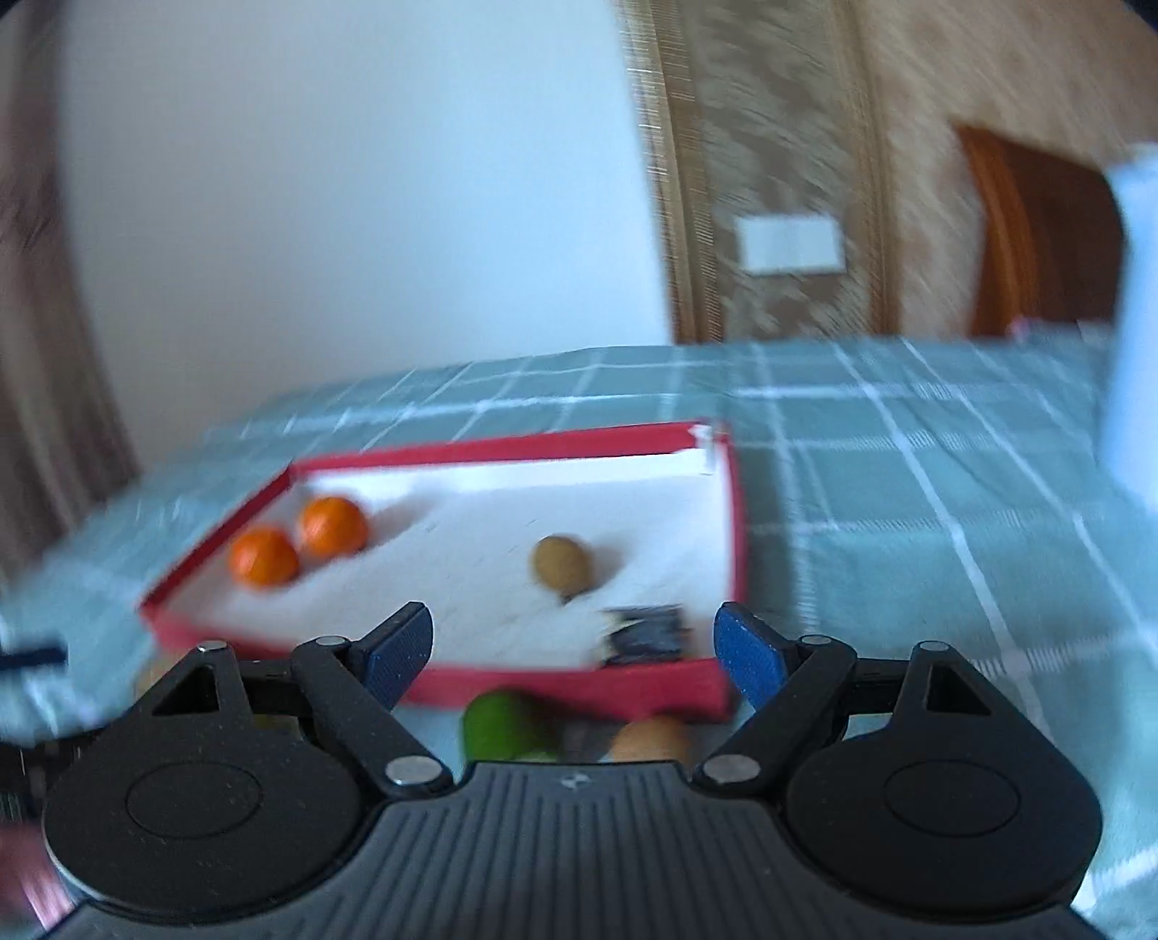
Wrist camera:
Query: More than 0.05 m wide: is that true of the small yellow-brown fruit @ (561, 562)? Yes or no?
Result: No
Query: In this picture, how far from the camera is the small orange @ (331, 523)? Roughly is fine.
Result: About 0.30 m
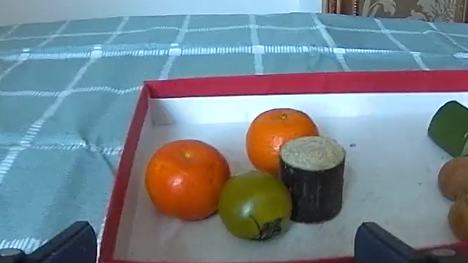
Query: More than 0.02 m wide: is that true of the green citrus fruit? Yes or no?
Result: Yes
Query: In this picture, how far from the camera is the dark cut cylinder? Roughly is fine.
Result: About 0.22 m
